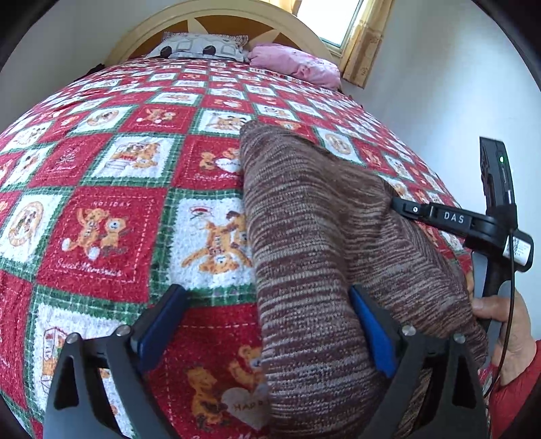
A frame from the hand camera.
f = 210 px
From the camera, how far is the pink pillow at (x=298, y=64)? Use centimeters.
88.2 cm
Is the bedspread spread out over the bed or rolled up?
The bedspread is spread out over the bed.
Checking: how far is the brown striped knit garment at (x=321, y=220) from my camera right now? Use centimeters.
10.9 cm
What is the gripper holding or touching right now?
The gripper is touching a bunched-up brown striped piece of fabric.
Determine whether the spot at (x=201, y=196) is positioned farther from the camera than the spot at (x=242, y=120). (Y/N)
N
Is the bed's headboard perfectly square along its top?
No, its top is curved.
